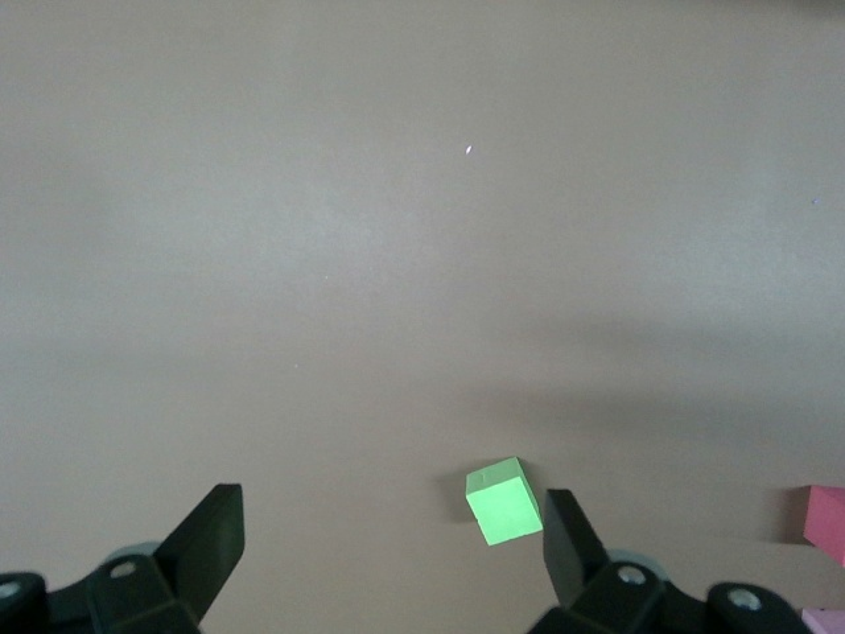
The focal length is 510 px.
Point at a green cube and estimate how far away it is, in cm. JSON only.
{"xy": [499, 495], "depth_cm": 51.9}
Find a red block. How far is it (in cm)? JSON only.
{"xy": [825, 511], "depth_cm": 52.0}
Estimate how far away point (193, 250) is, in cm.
58.2
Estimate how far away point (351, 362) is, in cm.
58.0
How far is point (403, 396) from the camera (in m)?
0.58
